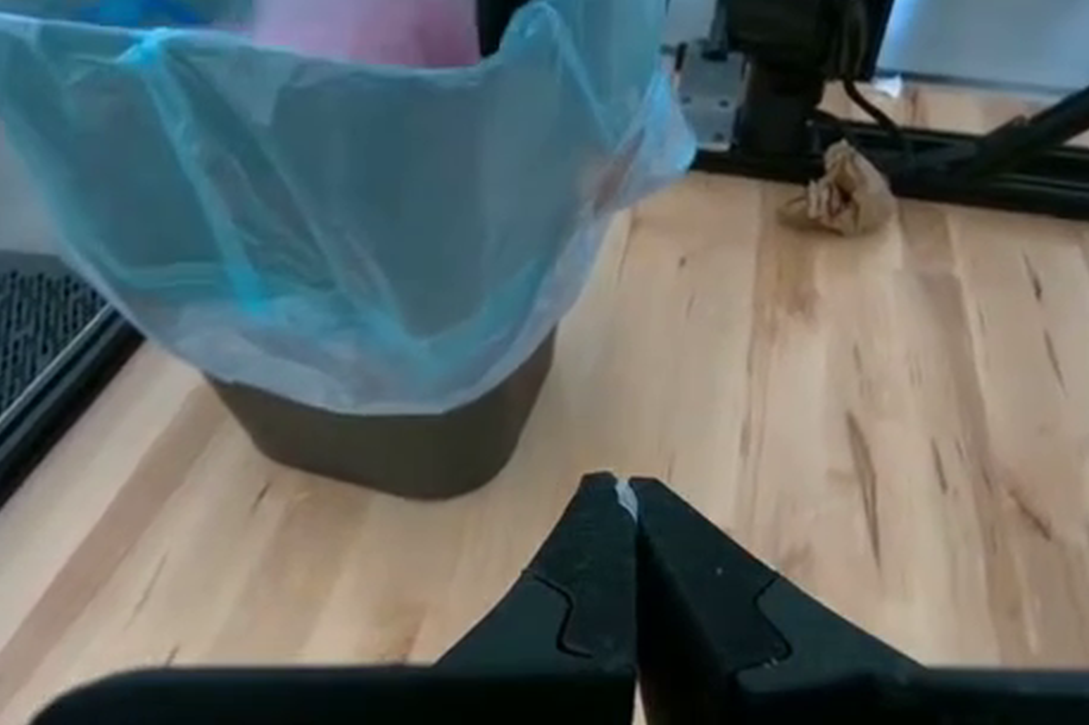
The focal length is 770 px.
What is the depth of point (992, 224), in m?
0.572
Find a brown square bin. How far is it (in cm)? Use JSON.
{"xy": [417, 457], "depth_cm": 36.1}
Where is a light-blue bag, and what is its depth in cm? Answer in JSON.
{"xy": [331, 219], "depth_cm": 24.0}
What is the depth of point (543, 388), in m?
0.450
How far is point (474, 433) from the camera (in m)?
0.359
